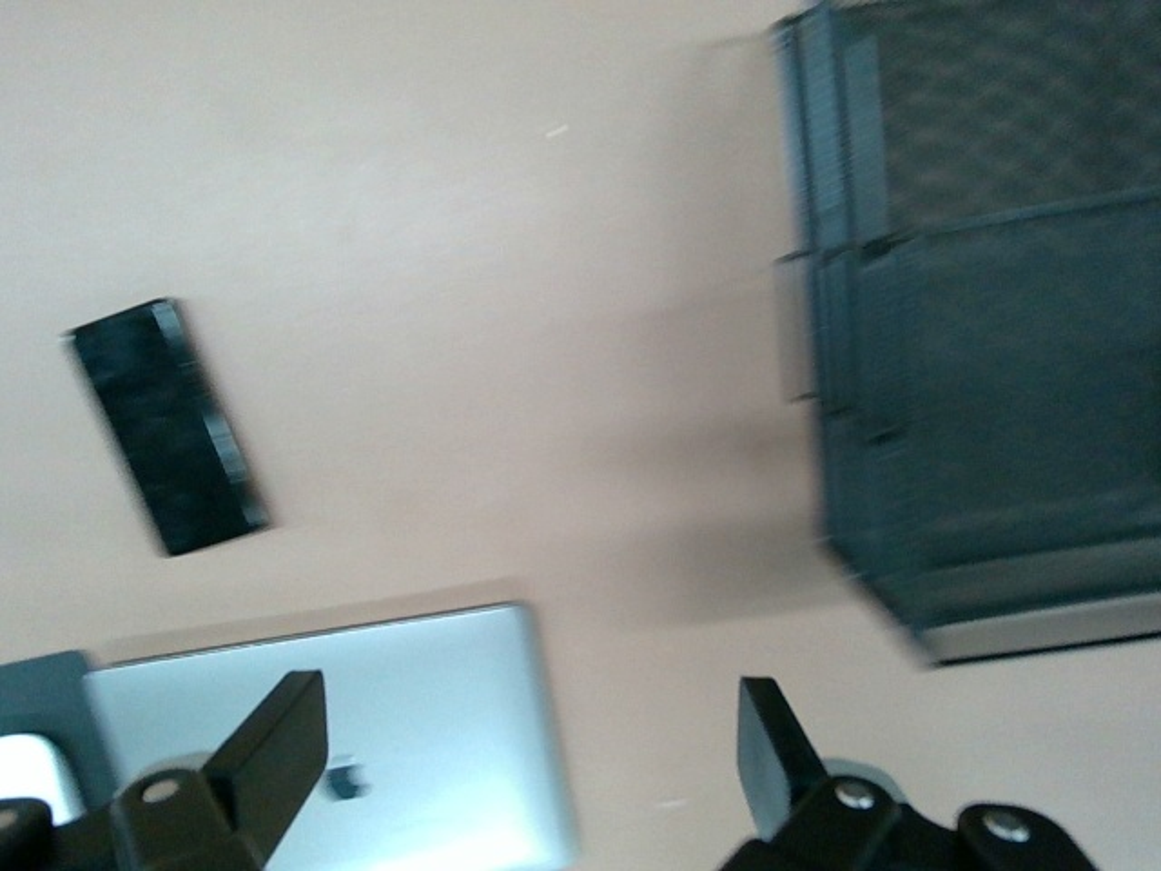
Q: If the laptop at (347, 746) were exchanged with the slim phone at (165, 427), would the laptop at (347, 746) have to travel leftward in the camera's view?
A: Yes.
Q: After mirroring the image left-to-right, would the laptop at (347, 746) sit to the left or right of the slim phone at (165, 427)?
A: Left.
